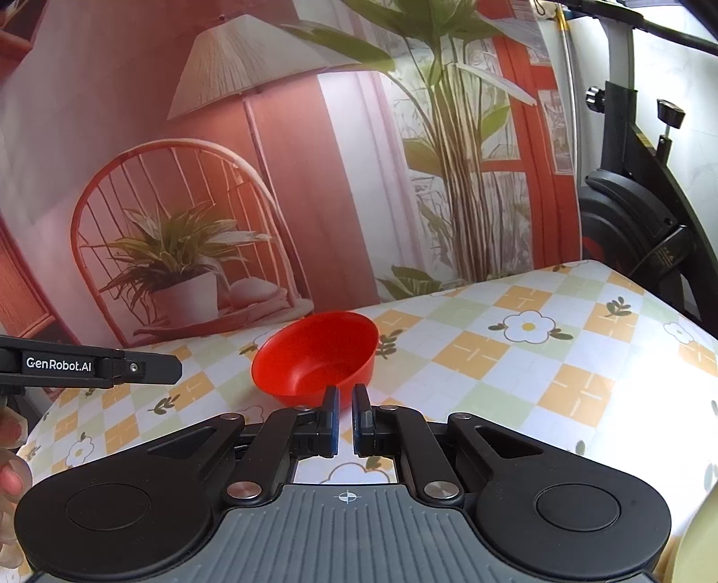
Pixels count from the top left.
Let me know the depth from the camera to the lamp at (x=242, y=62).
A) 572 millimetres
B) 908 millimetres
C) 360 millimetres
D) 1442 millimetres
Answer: C
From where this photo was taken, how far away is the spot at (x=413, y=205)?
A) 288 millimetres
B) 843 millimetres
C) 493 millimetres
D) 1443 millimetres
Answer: C
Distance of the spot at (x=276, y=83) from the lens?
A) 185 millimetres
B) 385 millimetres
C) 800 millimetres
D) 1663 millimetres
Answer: B
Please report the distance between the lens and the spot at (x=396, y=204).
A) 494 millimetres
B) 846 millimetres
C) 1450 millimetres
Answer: A
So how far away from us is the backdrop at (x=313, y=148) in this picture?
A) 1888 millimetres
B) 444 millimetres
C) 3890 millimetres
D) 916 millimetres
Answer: B
